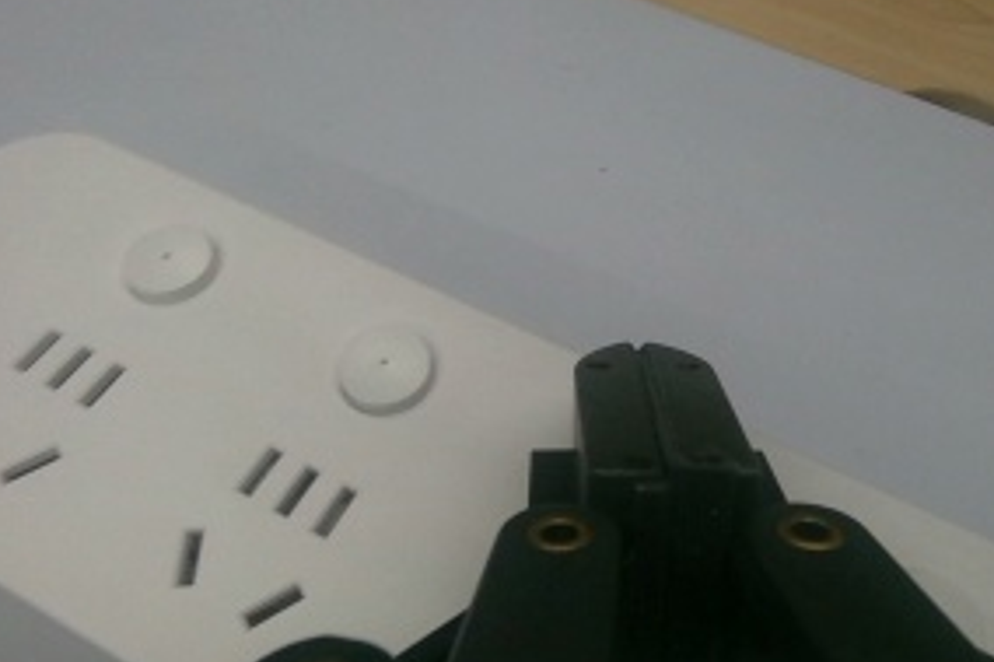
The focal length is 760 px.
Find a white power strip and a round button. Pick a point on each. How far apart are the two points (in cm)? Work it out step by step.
White power strip: at (190, 425), depth ≈ 10.8 cm
Round button: at (173, 260), depth ≈ 12.2 cm
Gap across the image ≈ 2.7 cm
Depth gap = 12.2 − 10.8 = 1.4 cm
Distance = √(gap across the image² + depth gap²) = √(2.7² + 1.4²) = 3.0 cm
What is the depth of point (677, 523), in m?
0.073
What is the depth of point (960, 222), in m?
0.177
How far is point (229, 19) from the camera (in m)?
0.205
